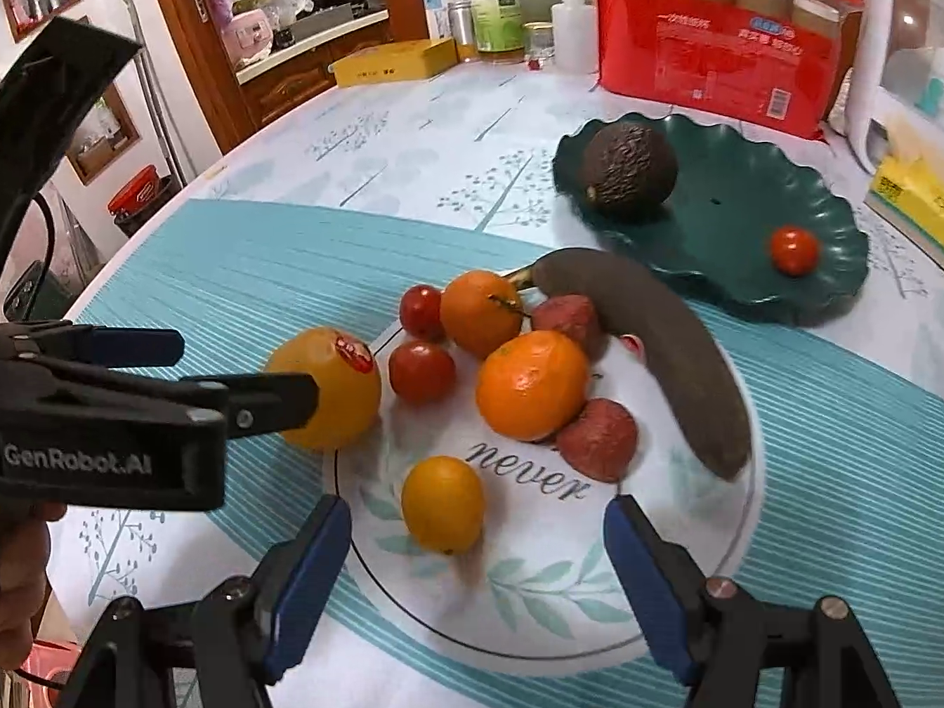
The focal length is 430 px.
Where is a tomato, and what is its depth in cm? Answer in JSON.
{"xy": [423, 370], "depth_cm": 18.5}
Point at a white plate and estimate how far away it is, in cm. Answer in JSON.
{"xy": [536, 602], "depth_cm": 14.5}
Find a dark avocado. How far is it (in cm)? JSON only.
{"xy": [629, 164], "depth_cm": 21.6}
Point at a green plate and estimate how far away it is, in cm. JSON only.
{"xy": [739, 189], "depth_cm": 26.2}
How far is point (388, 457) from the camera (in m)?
0.187
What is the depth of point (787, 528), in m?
0.141
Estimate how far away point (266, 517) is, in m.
0.176
